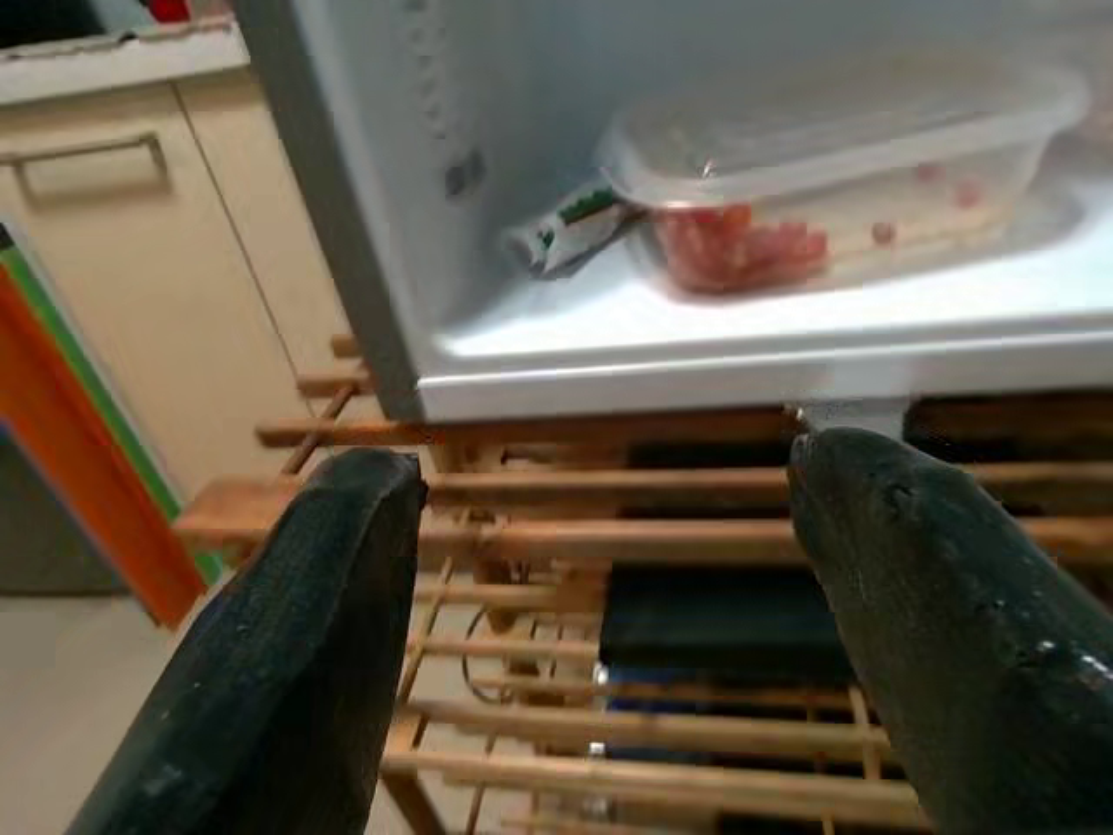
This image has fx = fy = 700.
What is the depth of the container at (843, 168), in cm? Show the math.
True size ≈ 16.4 cm
Endpoints: (631, 200), (1049, 138)
Size in pixels = √((1049 − 631)² + (200 − 138)²) = 423 px
Depth = focal length × true size / size in pixels = 700 × 16.4 / 423 = 27.1 cm
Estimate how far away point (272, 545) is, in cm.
6.9
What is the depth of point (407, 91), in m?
0.300
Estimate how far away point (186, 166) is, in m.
0.772
